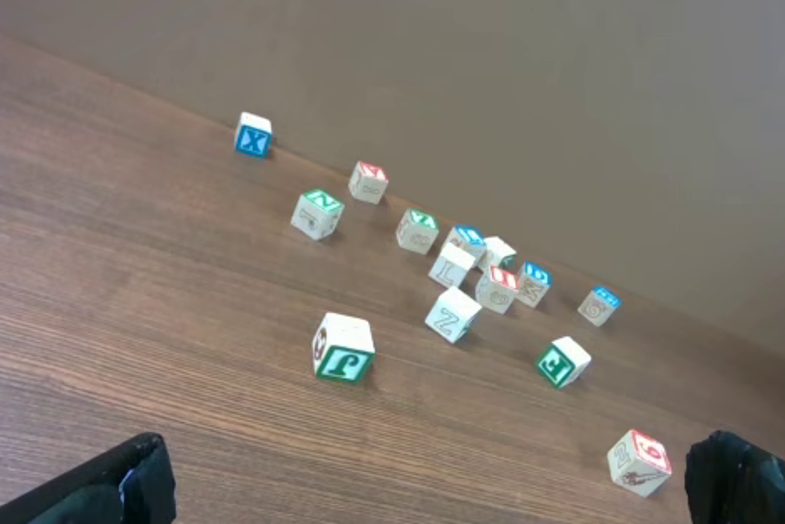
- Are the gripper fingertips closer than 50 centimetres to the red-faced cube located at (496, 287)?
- yes
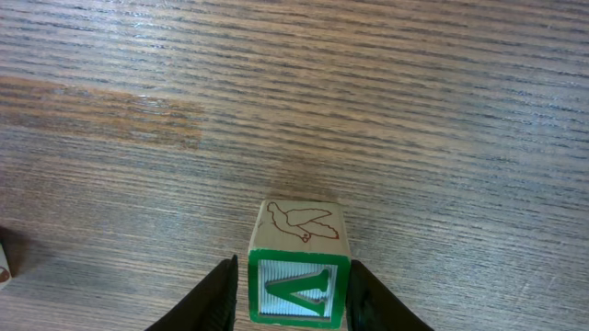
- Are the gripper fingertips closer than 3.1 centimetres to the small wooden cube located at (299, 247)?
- yes
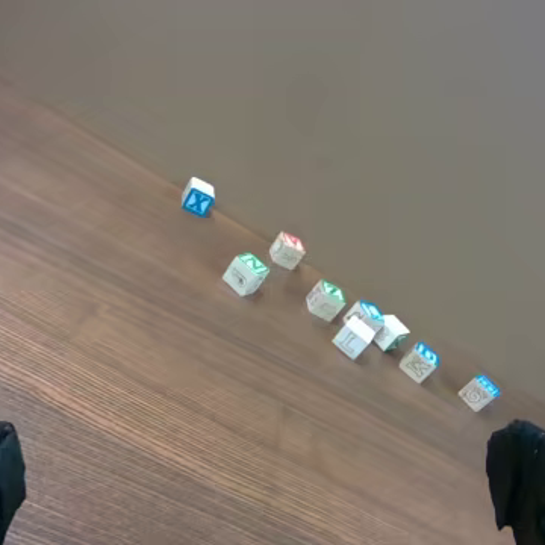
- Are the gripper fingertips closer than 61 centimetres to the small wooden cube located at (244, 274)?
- yes
